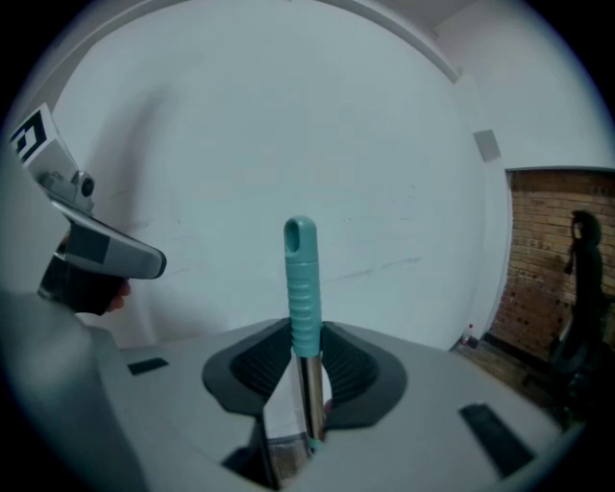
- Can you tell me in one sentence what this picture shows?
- A fisheye view from a gripper shows its dark jaws around a utensil with a teal handle, with a plain white wall behind, another handheld device on the left and a brick wall on the right.
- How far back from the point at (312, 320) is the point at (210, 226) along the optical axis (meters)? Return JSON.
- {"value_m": 0.122}
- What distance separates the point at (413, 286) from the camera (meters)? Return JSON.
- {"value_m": 0.383}
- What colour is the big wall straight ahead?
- The big wall straight ahead is white.
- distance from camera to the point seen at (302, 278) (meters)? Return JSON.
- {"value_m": 0.098}
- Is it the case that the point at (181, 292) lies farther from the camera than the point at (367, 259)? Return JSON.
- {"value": false}
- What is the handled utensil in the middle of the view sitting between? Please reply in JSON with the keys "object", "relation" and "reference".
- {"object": "handled utensil", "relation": "between", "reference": "the gripper's dark jaws"}
